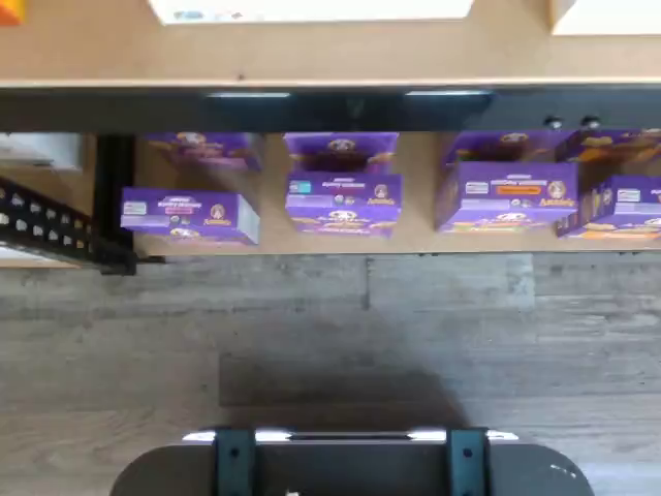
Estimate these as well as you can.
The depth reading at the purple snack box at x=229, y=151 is eighty-nine centimetres.
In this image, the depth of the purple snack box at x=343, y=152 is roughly eighty-four centimetres.
